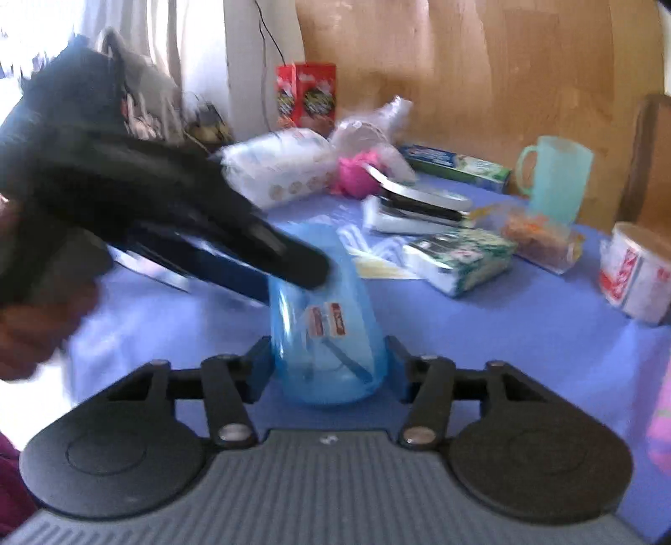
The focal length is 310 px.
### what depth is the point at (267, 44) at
70.5 cm

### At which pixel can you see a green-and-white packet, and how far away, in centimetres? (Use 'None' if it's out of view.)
(457, 256), 20.0 cm

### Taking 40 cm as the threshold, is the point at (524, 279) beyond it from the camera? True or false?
False

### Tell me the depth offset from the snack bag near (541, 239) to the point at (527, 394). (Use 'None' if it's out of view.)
-14.5 cm

